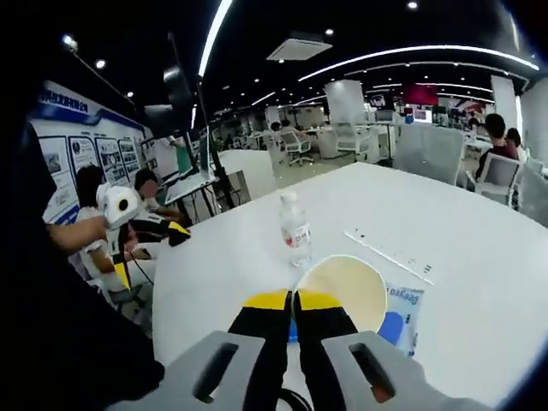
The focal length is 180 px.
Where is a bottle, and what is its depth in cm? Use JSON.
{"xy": [295, 229], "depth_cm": 36.4}
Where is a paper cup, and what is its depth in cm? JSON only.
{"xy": [345, 277], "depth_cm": 12.4}
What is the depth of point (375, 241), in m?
0.44
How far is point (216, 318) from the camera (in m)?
0.31
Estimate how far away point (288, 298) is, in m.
0.10
